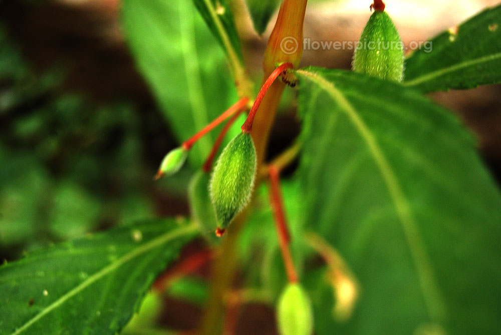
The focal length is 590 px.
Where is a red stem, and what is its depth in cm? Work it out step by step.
Pixel: (281, 223)
Edge pixels: (271, 166), (293, 282)
Apparent size = √((293 - 271)² + (282 - 166)²) = 118 px
True size ≈ 2.4 cm
Depth = focal length · true size / apparent size = 590 · 2.4 / 118 = 12.0 cm
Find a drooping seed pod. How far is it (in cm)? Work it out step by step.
Pixel: (233, 179)
Edge pixels: (219, 234), (245, 133)
Apparent size = √((245 - 219)² + (234 - 133)²) = 104 px
True size ≈ 1.6 cm
Depth = focal length · true size / apparent size = 590 · 1.6 / 104 = 9.1 cm
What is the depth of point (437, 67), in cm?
10.7
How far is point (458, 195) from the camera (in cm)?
7.6
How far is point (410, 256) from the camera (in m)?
0.075
